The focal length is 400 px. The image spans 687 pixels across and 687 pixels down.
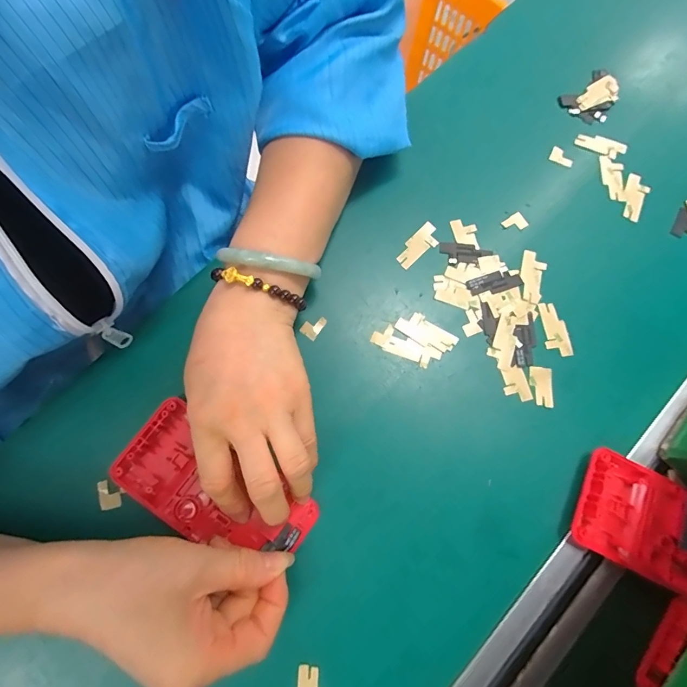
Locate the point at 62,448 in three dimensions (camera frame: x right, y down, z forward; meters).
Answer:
(-0.184, 0.069, 0.259)

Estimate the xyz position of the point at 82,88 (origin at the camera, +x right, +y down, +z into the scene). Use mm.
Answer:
(-119, -116, 180)

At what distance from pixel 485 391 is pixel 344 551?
146 millimetres

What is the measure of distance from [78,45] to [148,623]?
259 mm

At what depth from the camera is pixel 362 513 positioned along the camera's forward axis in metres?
0.272

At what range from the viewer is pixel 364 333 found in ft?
0.923

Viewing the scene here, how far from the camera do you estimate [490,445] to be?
265 mm

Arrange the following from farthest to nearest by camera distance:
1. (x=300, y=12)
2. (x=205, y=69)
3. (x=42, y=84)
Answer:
(x=300, y=12), (x=205, y=69), (x=42, y=84)

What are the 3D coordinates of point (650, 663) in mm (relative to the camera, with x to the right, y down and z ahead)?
(182, 190, 234)

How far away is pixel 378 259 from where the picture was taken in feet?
0.977

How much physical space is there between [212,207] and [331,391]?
0.158 m

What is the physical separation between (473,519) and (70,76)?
32.0 cm

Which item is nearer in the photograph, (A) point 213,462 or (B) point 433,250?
(A) point 213,462

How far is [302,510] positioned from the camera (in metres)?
0.248

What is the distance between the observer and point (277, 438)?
21.7 cm

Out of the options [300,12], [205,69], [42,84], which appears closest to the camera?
[42,84]

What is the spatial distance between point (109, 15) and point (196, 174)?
101 millimetres

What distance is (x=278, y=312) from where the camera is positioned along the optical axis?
241 mm

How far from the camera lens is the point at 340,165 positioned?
0.854 feet

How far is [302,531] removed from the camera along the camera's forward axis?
0.809 feet

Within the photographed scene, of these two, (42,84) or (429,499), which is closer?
(42,84)

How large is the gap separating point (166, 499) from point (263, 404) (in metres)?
0.098

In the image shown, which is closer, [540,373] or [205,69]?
[205,69]
